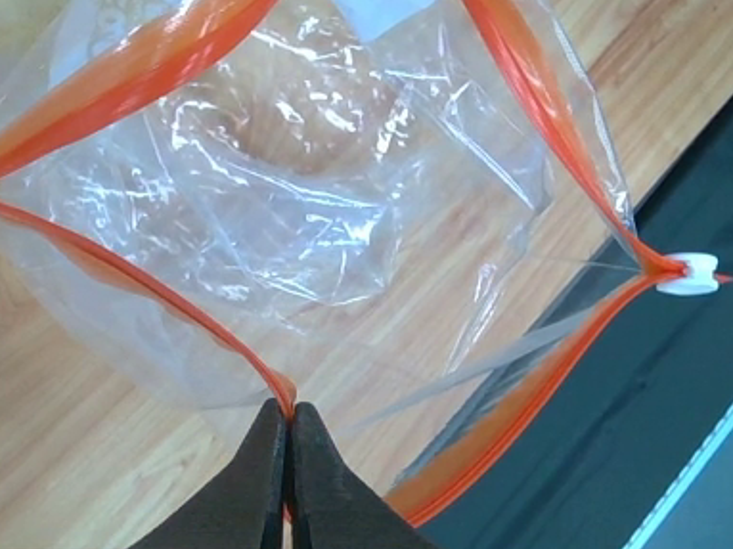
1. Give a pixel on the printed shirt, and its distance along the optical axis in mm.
I don't see any printed shirt in this image.
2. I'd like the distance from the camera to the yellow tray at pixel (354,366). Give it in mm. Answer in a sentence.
The camera can't see the yellow tray from here.
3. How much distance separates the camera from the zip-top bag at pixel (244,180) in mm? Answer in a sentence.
The range from the camera to the zip-top bag at pixel (244,180) is 280 millimeters.
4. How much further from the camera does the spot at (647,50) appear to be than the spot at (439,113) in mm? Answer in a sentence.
Relative to the camera, the spot at (647,50) is deeper than the spot at (439,113) by 58 millimeters.
